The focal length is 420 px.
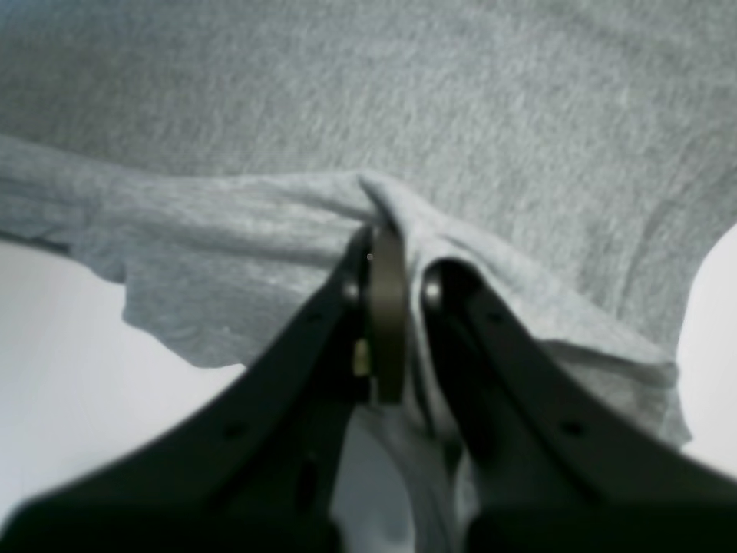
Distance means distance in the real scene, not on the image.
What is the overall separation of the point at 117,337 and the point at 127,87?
5.47 inches

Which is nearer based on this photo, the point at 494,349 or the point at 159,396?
the point at 494,349

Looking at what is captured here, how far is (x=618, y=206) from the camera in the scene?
19.8cm

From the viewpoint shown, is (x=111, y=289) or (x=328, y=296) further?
(x=111, y=289)

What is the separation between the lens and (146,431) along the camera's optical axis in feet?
0.725

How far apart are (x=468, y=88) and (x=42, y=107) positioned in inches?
9.45

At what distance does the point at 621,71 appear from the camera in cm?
20.9

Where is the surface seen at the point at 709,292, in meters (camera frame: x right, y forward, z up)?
(0.165, 0.189, -0.008)

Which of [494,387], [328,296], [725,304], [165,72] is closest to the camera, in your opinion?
[494,387]

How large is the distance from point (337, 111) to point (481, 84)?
3.09 inches

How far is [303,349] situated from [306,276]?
0.105 metres

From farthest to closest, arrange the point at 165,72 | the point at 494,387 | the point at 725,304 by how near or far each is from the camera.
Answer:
the point at 165,72 → the point at 725,304 → the point at 494,387

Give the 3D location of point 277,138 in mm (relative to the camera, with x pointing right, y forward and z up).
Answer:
(-48, 231, 74)

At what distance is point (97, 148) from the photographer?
0.246 m

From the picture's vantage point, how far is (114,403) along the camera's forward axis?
0.225m

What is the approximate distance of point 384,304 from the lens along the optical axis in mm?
90

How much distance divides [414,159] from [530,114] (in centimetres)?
6.6

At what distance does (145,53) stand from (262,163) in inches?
3.92

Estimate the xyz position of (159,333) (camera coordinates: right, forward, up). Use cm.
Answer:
(-9.9, 21.0, -2.7)

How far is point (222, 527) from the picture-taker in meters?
0.041

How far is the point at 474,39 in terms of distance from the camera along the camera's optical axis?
0.224m

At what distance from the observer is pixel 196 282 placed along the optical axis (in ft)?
0.636

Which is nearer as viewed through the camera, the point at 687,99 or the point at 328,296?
the point at 328,296
